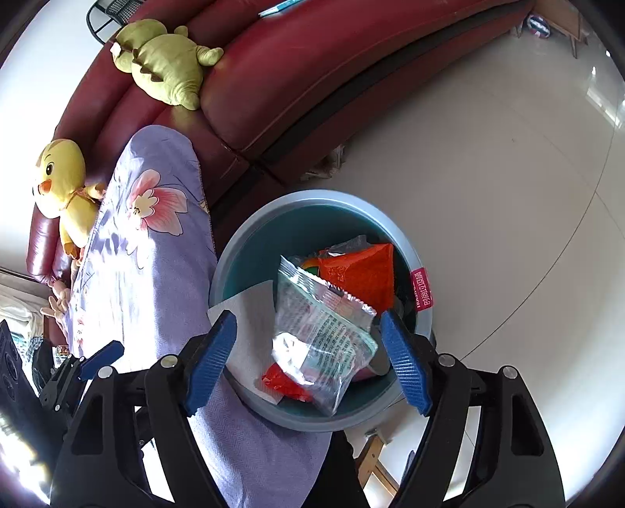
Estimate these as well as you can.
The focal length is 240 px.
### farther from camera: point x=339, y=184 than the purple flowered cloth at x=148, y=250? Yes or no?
Yes.

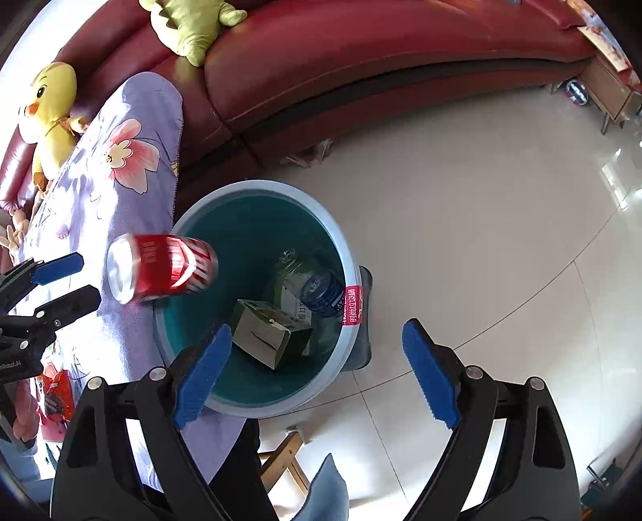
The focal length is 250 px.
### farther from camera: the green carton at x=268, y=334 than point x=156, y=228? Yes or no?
Yes.

